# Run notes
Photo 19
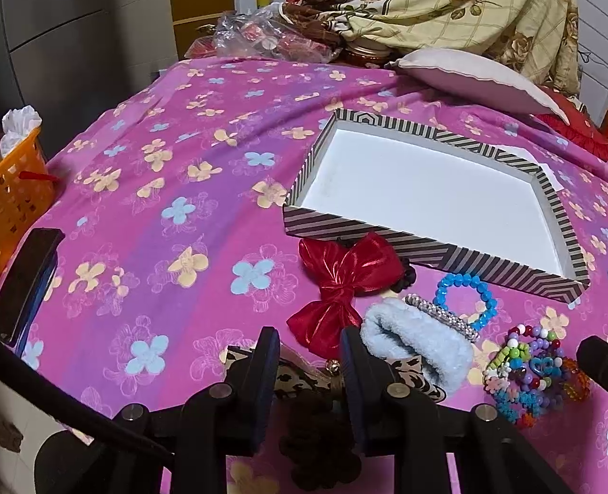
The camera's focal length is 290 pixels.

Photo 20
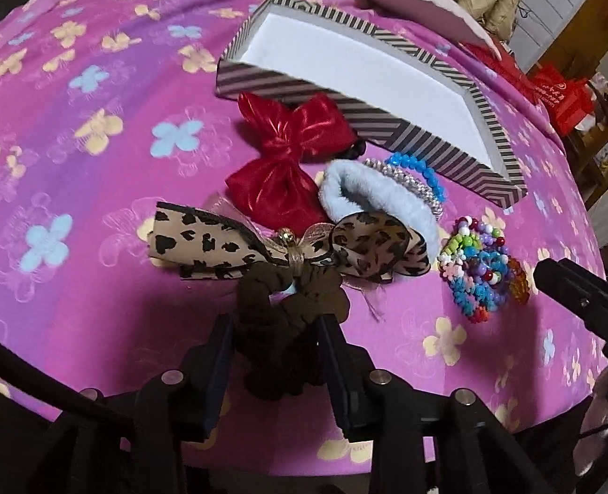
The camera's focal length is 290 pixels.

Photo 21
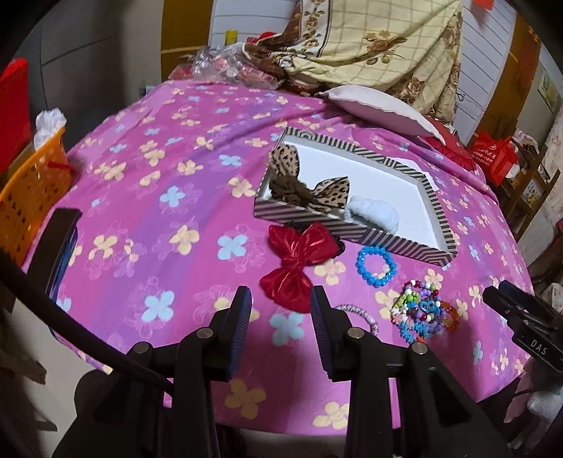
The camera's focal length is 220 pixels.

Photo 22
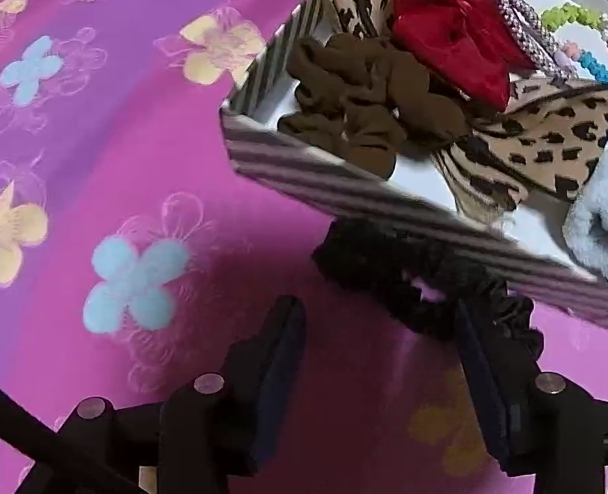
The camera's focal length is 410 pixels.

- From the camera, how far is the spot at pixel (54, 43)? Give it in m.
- ~0.161 m.
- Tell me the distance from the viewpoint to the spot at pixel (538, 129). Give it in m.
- ~0.130 m.
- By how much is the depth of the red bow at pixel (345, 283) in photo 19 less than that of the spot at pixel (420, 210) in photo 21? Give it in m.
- 0.148 m.
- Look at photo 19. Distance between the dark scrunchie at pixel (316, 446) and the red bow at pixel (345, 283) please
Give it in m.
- ~0.120 m.
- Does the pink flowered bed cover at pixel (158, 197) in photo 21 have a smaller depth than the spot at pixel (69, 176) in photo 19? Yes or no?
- Yes.
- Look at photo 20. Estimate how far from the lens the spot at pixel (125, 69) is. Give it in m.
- ~0.187 m.
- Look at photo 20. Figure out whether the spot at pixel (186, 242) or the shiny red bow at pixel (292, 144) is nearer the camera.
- The spot at pixel (186, 242).
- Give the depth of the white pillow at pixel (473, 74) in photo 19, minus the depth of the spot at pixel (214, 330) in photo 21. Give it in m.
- 0.362 m.
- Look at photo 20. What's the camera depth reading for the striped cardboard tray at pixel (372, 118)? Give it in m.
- ~0.206 m.
